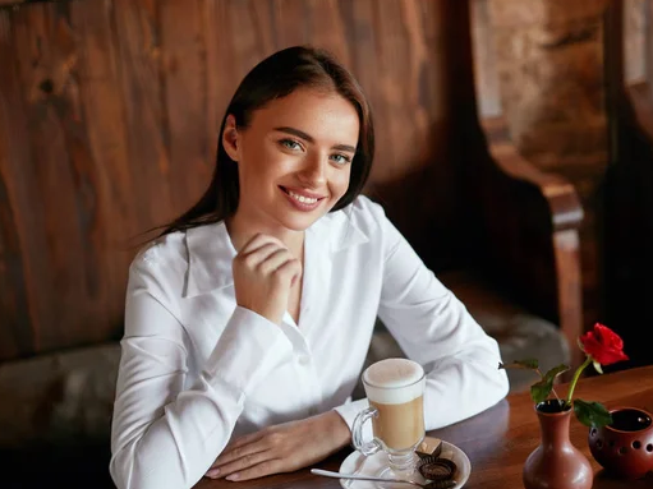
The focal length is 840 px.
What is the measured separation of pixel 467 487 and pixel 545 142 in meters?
1.90

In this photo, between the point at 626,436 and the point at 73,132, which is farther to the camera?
the point at 73,132

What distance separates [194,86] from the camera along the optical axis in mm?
2322

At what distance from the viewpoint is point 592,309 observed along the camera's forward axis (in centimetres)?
295

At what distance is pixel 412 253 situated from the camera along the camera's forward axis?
1652mm

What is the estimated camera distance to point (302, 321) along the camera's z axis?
1.53m

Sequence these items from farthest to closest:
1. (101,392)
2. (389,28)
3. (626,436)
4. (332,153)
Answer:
(389,28)
(101,392)
(332,153)
(626,436)

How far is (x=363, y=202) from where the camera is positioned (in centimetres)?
170

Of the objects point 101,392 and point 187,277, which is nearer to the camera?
point 187,277

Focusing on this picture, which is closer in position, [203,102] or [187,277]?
[187,277]

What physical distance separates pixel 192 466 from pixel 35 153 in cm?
134

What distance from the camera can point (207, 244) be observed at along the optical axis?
4.88ft

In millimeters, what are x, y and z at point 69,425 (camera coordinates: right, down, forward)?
(-612, 433, 2017)

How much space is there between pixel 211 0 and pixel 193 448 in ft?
4.82

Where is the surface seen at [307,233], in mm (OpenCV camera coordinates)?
(-36, -22, 1593)

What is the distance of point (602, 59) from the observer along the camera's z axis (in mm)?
2732

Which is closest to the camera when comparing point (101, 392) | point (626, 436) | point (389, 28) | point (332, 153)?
point (626, 436)

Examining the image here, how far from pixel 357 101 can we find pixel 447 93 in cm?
117

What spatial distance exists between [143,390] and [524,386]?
1.10 metres

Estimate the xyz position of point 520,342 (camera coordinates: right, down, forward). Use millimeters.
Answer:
(482, 244, 2076)

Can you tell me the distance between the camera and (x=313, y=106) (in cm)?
139

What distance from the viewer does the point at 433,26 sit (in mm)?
2496

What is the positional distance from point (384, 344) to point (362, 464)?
992mm
